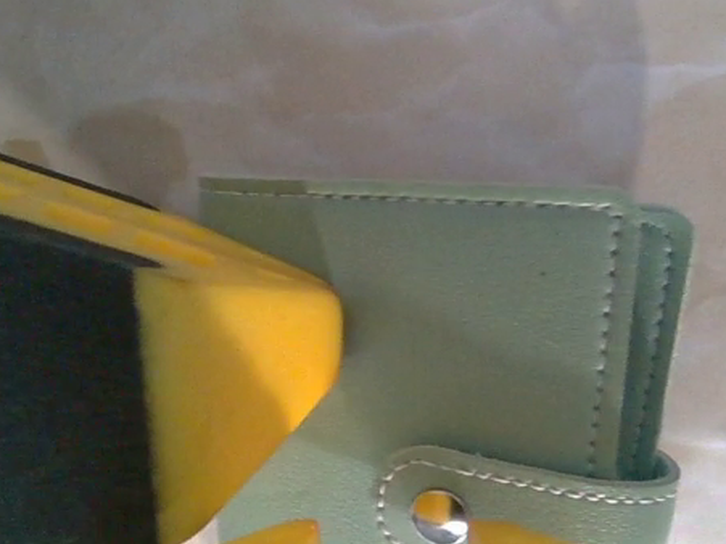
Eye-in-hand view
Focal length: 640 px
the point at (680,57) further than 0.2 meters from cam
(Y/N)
N.
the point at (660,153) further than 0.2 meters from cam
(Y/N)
N.
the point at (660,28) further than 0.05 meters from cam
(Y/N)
Y.
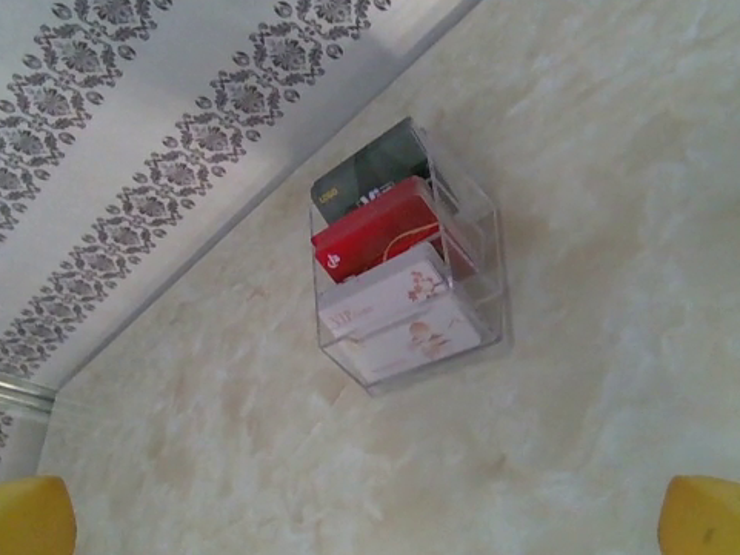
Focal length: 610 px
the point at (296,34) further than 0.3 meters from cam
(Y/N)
Y.
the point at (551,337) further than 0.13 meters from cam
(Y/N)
Y.
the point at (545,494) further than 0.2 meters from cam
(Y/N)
Y.
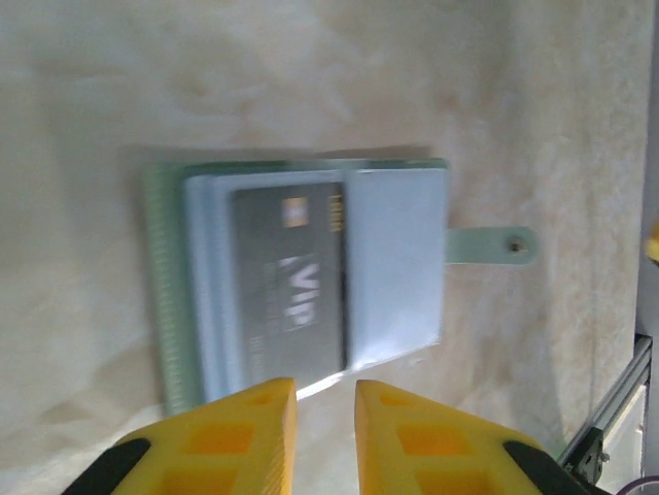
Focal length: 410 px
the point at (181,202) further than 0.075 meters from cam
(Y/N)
Y.
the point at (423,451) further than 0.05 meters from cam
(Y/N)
Y.
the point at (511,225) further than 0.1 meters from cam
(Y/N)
Y.
